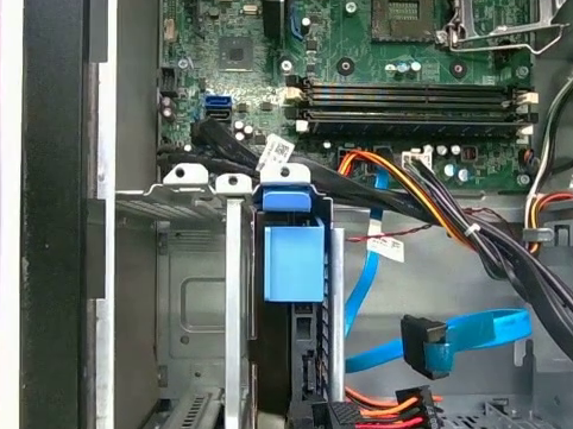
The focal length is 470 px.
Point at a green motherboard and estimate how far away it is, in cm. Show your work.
Pixel: (366, 11)
Opposite edges: (161, 67), (531, 72)
Size in pixels = sqrt((531 - 161)**2 + (72 - 67)**2) = 370 px
Actual size ~ 24.0 cm
Distance from the camera = focal length * actual size / size in pixels = 470 * 24.0 / 370 = 30.5 cm
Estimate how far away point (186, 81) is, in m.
0.302
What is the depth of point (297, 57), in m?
0.306
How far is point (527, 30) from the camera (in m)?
0.290
